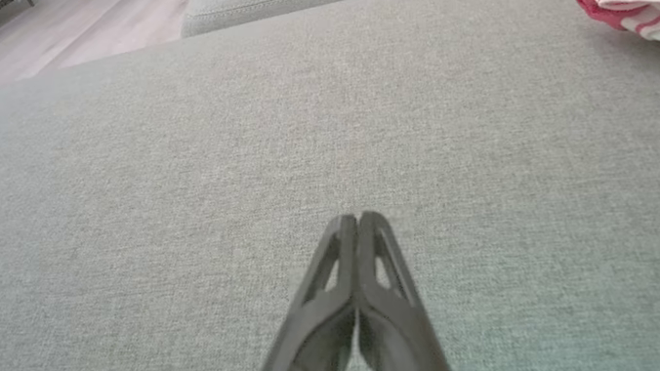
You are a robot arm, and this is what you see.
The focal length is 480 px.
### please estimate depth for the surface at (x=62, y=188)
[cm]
About 27.5 centimeters

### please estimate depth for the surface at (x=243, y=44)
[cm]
About 37.9 centimeters

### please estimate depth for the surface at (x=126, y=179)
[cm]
About 26.4 centimeters

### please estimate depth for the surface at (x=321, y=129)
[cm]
About 25.0 centimeters

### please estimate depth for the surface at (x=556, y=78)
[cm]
About 23.5 centimeters

